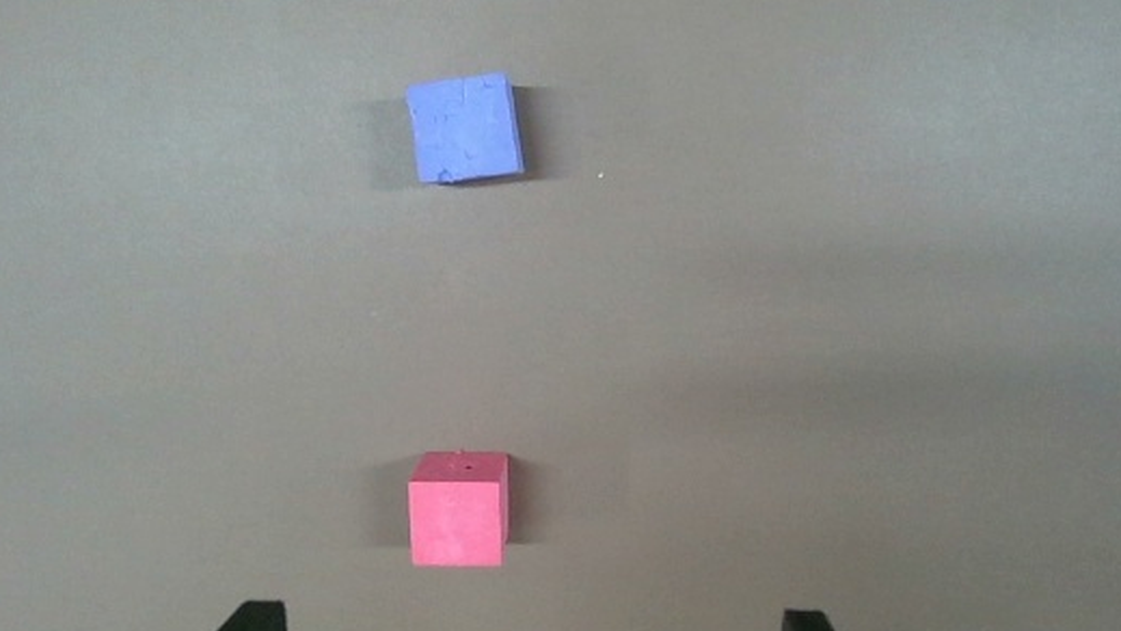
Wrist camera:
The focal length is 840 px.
[request] If I'm looking through this camera, how far away is the purple-blue cube near column 467, row 130?
A) 20 inches B) 33 inches
[reply] A
[request] How far is the red-pink cube near column 456, row 508 from where the picture was taken?
A) 22 inches B) 12 inches
[reply] A
[request] Could you tell me whether the red-pink cube near column 456, row 508 would fit into a gap 6 inches wide?
A) No B) Yes
[reply] B
